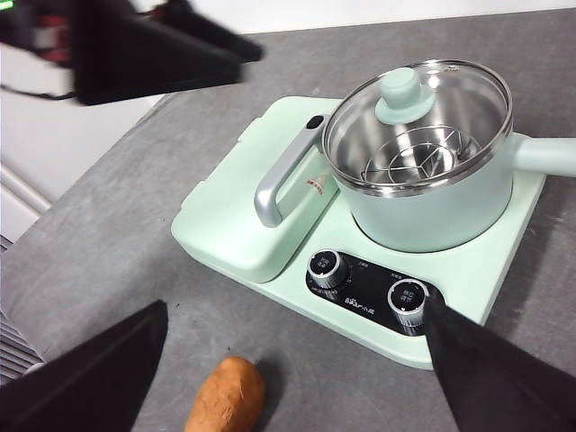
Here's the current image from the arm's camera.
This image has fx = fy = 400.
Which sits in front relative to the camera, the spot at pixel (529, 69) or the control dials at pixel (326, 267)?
control dials at pixel (326, 267)
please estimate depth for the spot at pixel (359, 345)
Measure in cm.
39.4
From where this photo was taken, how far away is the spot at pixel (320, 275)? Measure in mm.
368
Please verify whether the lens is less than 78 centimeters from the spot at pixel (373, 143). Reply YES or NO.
YES
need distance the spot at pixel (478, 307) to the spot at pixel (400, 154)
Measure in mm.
143
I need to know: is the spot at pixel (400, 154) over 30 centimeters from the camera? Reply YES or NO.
YES
